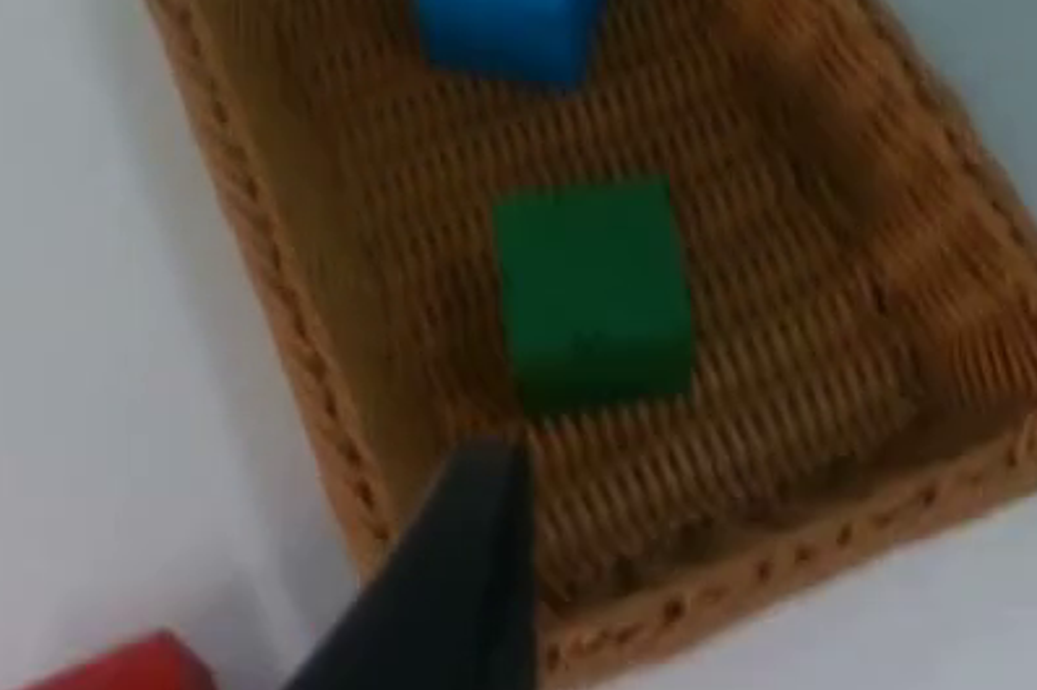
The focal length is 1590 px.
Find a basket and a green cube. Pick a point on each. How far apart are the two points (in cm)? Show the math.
Basket: at (905, 368), depth ≈ 46.3 cm
Green cube: at (597, 313), depth ≈ 41.9 cm
Offset across the image ≈ 9.2 cm
Depth offset = 46.3 - 41.9 = 4.4 cm
Straight-line distance = √(offset across the image² + depth offset²) = √(9.2² + 4.4²) = 10.2 cm
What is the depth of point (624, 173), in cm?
50.3
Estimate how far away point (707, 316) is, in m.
0.47
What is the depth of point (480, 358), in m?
0.47
